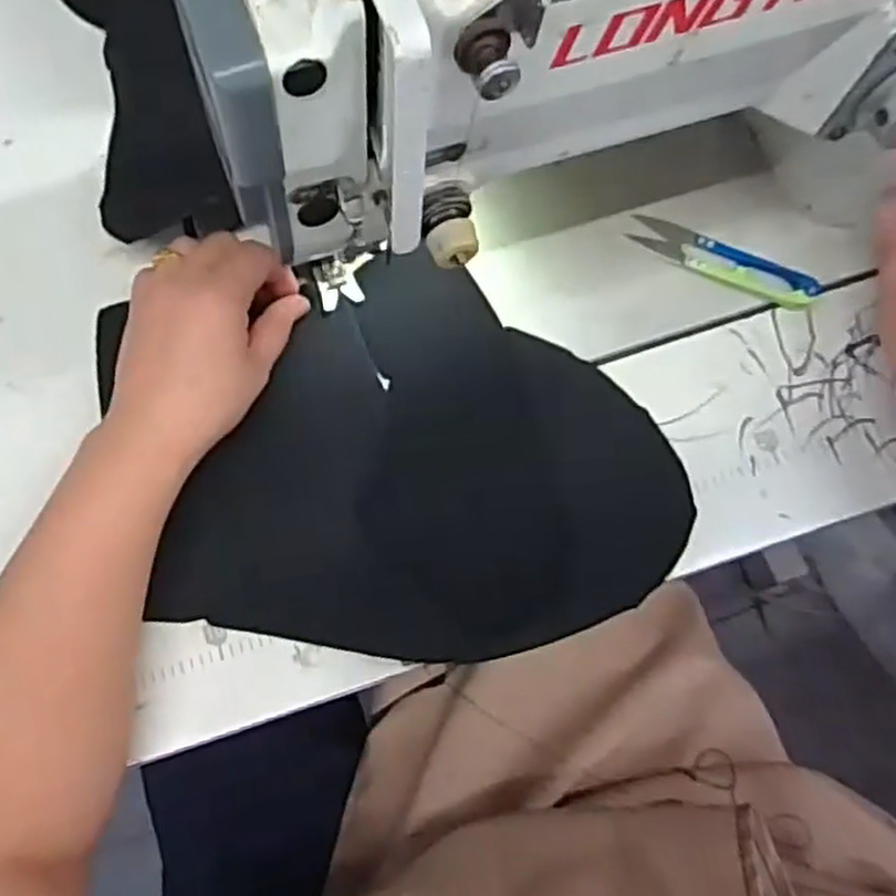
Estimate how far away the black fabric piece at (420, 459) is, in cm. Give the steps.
Edge pixels: (168, 519), (696, 515)
True size ≈ 27.2 cm
Size in pixels = √((696 - 168)² + (519 - 515)²) = 528 px
Focal length ≈ 840 px
Depth = focal length · true size / size in pixels = 840 · 27.2 / 528 = 43.3 cm
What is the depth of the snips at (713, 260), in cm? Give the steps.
Edge pixels: (632, 218), (822, 292)
True size ≈ 11.3 cm
Size in pixels = √((822 - 632)² + (292 - 218)²) = 204 px
Depth = focal length · true size / size in pixels = 840 · 11.3 / 204 = 46.5 cm
